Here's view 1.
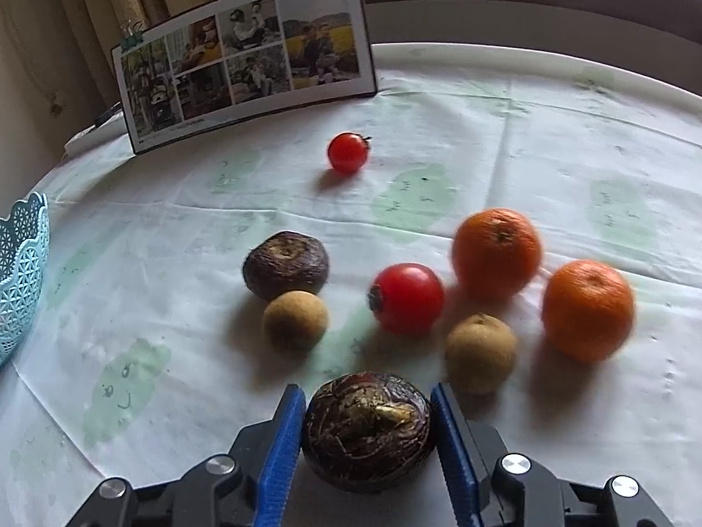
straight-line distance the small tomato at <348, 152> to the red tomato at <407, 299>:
0.131 m
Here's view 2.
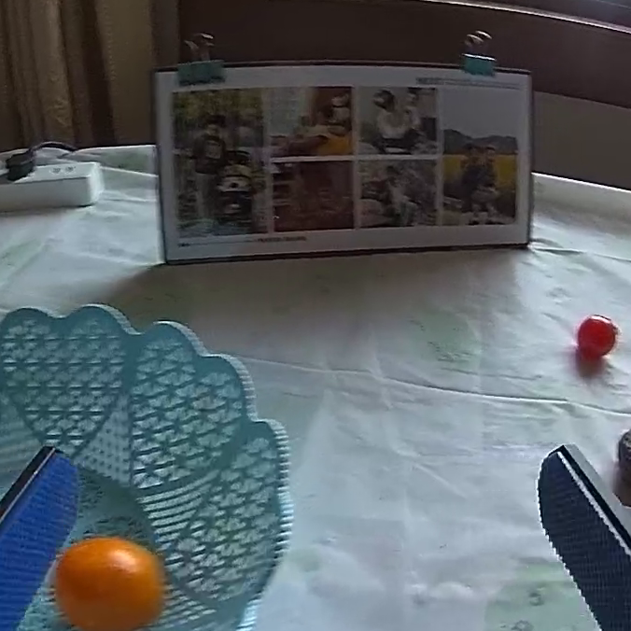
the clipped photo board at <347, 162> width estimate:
0.139 m
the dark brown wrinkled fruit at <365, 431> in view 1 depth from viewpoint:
0.097 m
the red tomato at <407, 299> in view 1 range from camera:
0.139 m
